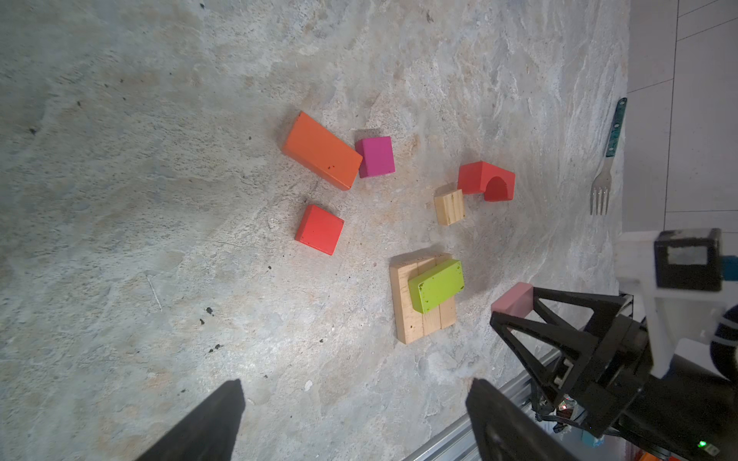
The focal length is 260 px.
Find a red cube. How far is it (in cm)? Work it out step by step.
Location: (321, 226)
Edge pixels: (301, 221), (339, 237)
Size in pixels = sqrt((339 - 301)^2 + (237 - 221)^2) = 41 px
True size ≈ 3.2 cm
Distance from the camera = focal length * true size / size in pixels = 260 * 3.2 / 41 = 20.3 cm
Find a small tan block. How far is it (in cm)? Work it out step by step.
Location: (449, 202)
Edge pixels: (447, 193), (453, 222)
Size in pixels = sqrt((453 - 447)^2 + (222 - 193)^2) = 30 px
True size ≈ 3.0 cm
Distance from the camera = focal length * true size / size in pixels = 260 * 3.0 / 30 = 26.0 cm
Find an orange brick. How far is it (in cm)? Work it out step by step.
Location: (321, 152)
Edge pixels: (291, 131), (356, 173)
Size in pixels = sqrt((356 - 291)^2 + (173 - 131)^2) = 77 px
True size ≈ 5.9 cm
Distance from the camera = focal length * true size / size in pixels = 260 * 5.9 / 77 = 19.9 cm
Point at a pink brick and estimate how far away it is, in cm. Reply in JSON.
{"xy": [513, 303], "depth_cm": 26.1}
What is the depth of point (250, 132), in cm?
18.9
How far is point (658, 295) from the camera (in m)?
0.171
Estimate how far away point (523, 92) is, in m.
0.342
